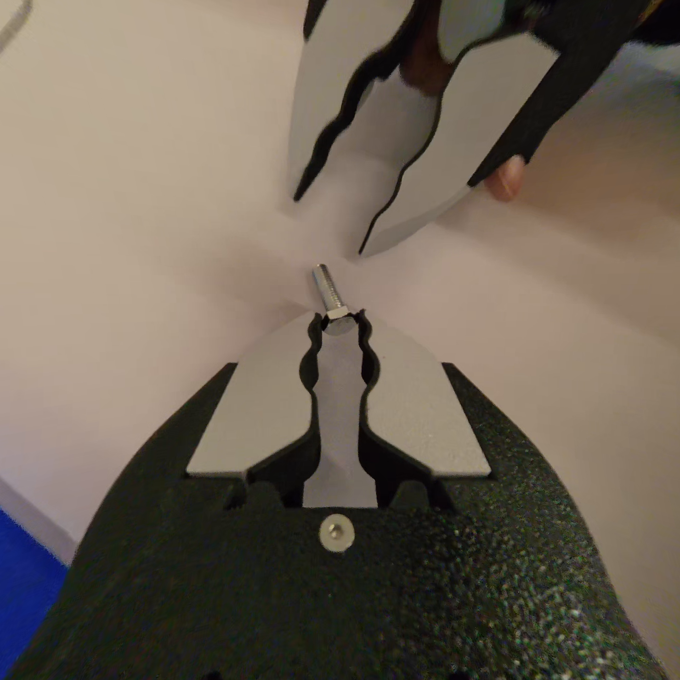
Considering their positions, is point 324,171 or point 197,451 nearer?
point 197,451

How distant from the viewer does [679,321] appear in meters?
0.154

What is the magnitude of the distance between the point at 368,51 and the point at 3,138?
0.270 metres

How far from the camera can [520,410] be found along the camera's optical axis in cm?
15.4

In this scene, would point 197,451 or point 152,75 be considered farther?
point 152,75

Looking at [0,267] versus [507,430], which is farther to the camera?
[0,267]

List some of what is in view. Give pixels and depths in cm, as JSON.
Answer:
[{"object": "small silver metal bolt", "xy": [327, 290], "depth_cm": 14.0}]

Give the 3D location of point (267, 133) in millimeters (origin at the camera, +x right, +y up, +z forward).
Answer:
(-48, 136, 188)

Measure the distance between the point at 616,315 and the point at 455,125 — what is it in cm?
13.8

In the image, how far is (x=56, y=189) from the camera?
194 millimetres

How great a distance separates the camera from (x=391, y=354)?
0.328 feet

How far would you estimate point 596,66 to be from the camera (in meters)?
0.088

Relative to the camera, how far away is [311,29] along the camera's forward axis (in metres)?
0.105

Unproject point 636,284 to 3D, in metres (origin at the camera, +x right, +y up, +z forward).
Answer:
(0.165, 0.031, 0.159)

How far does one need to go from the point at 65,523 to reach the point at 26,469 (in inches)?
1.61

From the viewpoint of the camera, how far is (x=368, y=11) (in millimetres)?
98

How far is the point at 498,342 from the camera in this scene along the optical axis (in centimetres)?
16.0

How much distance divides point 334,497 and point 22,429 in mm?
192
